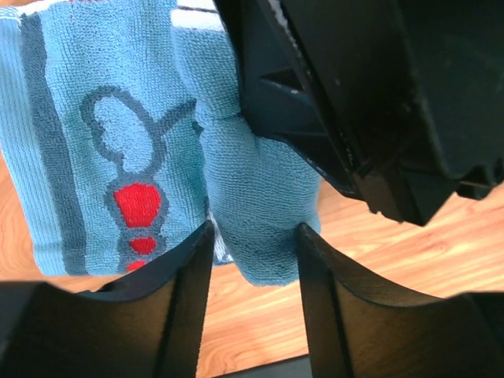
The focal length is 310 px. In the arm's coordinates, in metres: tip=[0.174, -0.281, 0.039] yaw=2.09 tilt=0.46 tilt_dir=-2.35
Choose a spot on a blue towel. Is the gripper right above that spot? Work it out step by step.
Blue towel: at (104, 135)
Where the gripper would land: (254, 233)
Gap right in the image ≈ -0.076 m
Gap up in the image ≈ 0.042 m
Image right, in the arm's axes = (cos(yaw), sin(yaw)) = (cos(2.09), sin(2.09)) = (-0.496, 0.868)
Image up, in the arm's axes = (-sin(yaw), cos(yaw)) = (-0.868, -0.496)
Move = gap right * image right + gap up * image up = -0.076 * (-0.496, 0.868) + 0.042 * (-0.868, -0.496) = (0.001, -0.087) m
Goal = tip + move = (0.174, -0.281) + (0.001, -0.087) = (0.175, -0.368) m
Distance to move = sqrt(0.001^2 + (-0.087)^2) = 0.087 m
Lined up (within 0.02 m)? 0.087 >= 0.02, so no
